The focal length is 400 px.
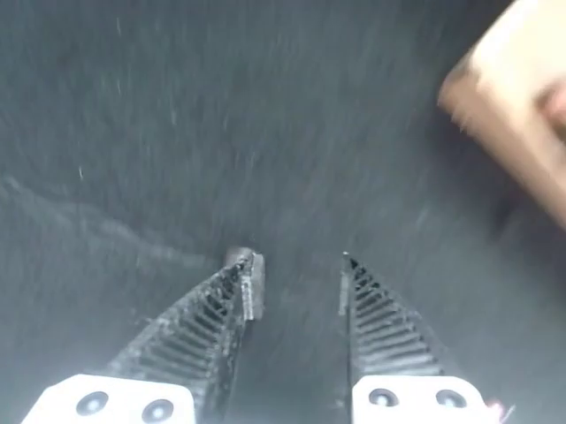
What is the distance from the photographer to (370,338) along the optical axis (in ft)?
0.322

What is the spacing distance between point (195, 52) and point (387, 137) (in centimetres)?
10.4

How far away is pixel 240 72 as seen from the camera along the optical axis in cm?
19.9

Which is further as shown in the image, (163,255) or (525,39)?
(163,255)

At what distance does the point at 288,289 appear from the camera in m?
0.202

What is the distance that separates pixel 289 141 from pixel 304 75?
0.106 ft

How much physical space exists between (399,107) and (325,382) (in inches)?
5.47

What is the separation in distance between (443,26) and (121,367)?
0.608 ft

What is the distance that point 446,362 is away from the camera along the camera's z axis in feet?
0.293

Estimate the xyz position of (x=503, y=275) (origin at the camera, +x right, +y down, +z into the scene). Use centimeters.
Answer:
(10.1, 3.1, 18.4)

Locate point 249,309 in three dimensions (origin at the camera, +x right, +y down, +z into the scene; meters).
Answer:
(-0.010, 0.032, 0.124)

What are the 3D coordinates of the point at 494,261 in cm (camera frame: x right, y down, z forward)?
(9.8, 2.4, 18.4)

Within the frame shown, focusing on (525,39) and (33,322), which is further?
(33,322)

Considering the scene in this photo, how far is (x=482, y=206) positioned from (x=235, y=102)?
0.414ft

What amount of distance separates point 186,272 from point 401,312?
0.133 metres

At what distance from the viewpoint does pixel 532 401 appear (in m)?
0.184

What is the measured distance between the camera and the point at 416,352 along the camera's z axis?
0.305 feet

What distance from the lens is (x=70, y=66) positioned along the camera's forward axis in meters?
0.211

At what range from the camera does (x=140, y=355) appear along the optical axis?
0.297 feet

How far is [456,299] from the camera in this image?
0.188m
